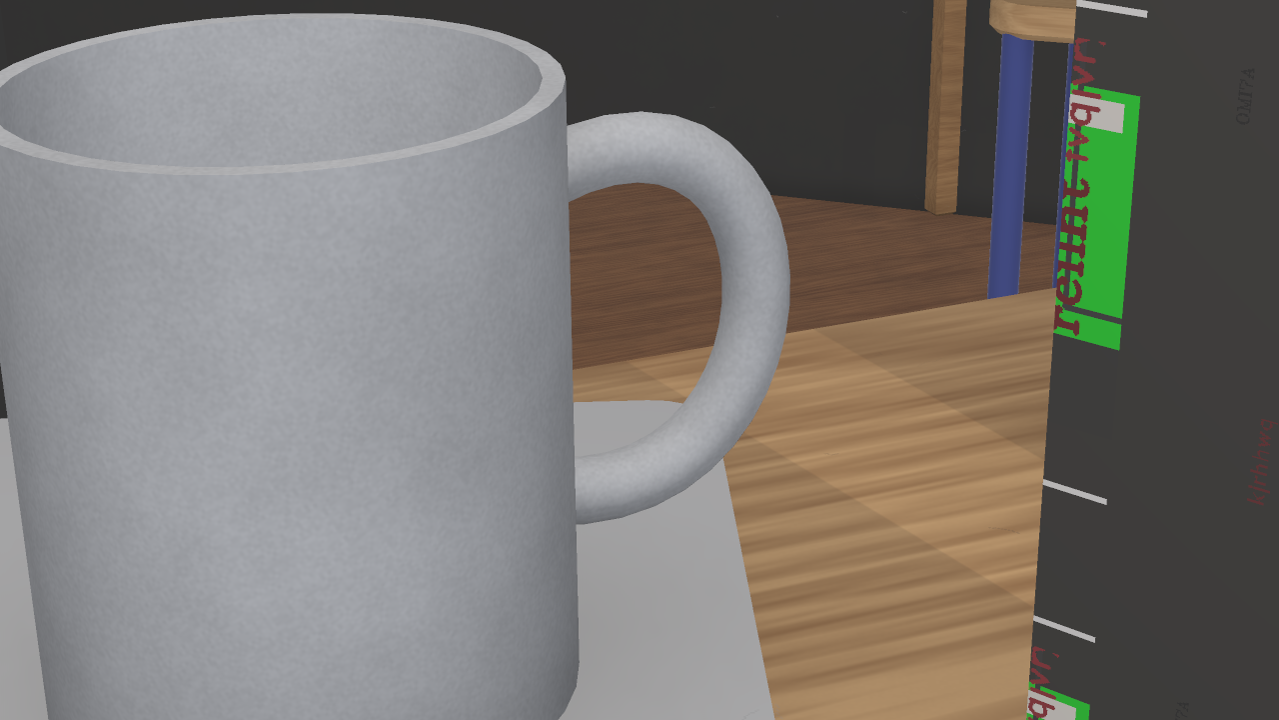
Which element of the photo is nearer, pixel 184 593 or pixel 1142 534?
pixel 1142 534

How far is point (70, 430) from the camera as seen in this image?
264 mm

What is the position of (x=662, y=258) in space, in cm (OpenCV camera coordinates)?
(2.8, -12.3, 262.4)

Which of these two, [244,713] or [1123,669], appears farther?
[244,713]

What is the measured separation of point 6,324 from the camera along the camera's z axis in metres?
0.27

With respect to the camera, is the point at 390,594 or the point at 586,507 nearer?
the point at 390,594

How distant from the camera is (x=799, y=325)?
2420mm

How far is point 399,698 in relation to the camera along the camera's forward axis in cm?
27.4

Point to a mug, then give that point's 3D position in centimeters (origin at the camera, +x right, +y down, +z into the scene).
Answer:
[330, 364], at (-3.6, 0.1, 25.4)

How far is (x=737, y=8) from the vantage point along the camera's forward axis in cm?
276.2

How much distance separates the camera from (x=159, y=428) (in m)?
0.26

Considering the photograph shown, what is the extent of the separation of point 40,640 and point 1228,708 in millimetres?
171

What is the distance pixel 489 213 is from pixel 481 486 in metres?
0.04

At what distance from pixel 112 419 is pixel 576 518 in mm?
79

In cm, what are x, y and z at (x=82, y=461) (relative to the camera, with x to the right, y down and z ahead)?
(-6.8, 1.2, 26.4)

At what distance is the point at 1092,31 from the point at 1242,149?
1.5 cm

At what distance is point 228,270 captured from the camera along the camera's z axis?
0.25 metres

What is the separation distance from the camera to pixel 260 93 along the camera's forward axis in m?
0.31
